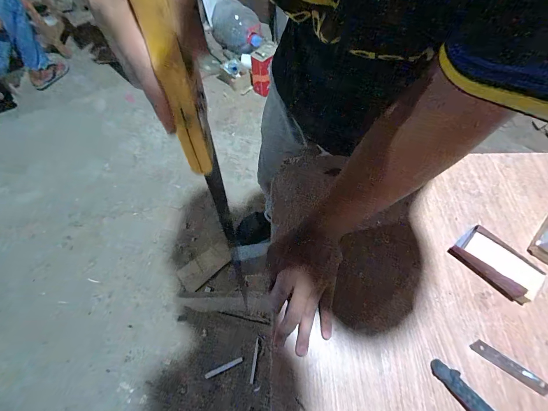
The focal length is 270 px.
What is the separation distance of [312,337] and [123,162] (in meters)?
1.454

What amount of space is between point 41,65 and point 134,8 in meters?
2.183

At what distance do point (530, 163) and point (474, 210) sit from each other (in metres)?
0.153

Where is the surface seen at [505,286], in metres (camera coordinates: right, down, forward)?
(0.321, 0.113, 0.388)

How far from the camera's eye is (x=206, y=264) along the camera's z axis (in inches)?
46.16

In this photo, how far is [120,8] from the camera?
15.8cm

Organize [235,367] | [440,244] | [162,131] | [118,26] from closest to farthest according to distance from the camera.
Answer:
1. [118,26]
2. [440,244]
3. [235,367]
4. [162,131]

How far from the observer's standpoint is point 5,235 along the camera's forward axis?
3.919 ft

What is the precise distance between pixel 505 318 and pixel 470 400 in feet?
0.415

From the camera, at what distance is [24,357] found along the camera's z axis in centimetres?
101.9

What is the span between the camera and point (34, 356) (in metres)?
1.023

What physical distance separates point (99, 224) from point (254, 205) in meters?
0.748

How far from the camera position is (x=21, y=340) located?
103.8 centimetres

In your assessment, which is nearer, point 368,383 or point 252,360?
point 368,383

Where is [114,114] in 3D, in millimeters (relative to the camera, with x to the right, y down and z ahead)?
(-984, -558, 1594)

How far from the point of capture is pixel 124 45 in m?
0.170

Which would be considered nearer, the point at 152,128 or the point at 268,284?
the point at 268,284

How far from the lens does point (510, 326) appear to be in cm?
38.2

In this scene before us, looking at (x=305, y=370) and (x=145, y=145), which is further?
(x=145, y=145)

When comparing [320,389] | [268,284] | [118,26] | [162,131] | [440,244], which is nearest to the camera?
[118,26]

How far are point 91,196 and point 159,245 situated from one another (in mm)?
496

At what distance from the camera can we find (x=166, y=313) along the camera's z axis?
1.065 meters

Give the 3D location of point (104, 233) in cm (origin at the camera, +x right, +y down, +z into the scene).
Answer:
(-80.4, 13.0, 124.2)
